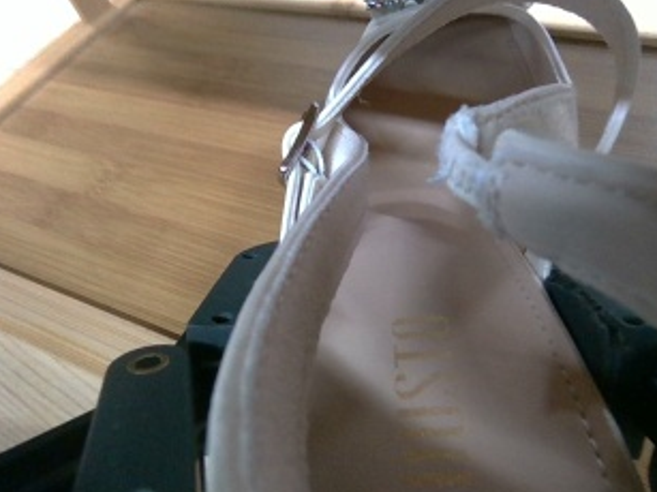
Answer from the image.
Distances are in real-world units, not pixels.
Q: Please give distance of the spot at pixel [343, 358] from the spot at pixel [249, 257]. No need to be exact.
A: 1 inch
Q: i need the depth for the spot at pixel [219, 56]
No need to be exact.
A: 10 inches
Q: Which is further off, the spot at pixel [249, 257] or the spot at pixel [206, 93]?
A: the spot at pixel [206, 93]
Q: What's the camera depth reading for the spot at pixel [585, 403]? No need to be exact.
A: 3 inches
